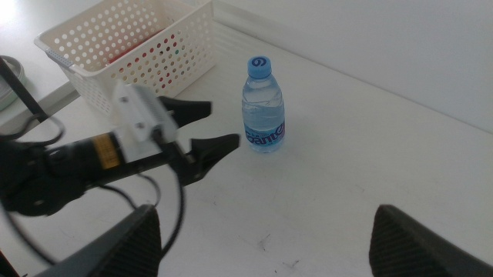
TCP to the bottle at (264, 107) along tool axis: 37.7 cm.
